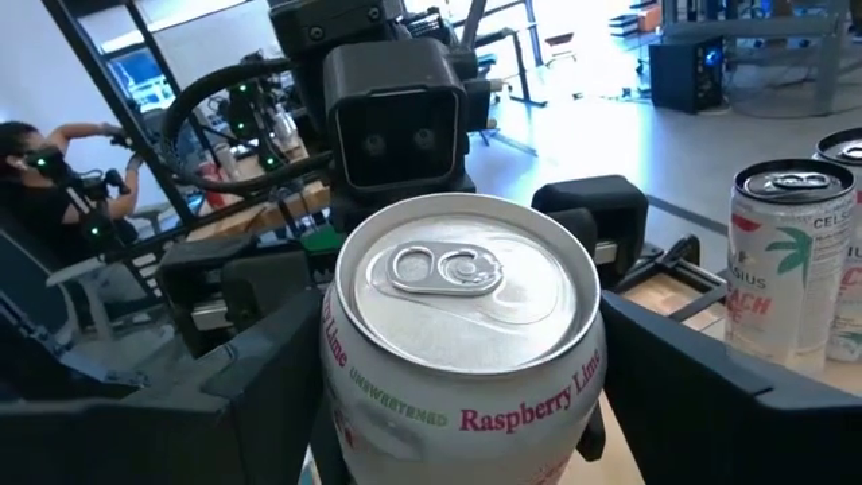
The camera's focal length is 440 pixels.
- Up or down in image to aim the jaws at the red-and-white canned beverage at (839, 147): up
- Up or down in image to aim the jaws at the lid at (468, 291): up
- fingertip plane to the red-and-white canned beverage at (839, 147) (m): 0.172
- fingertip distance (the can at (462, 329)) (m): 0.029
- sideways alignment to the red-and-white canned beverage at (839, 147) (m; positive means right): 0.239
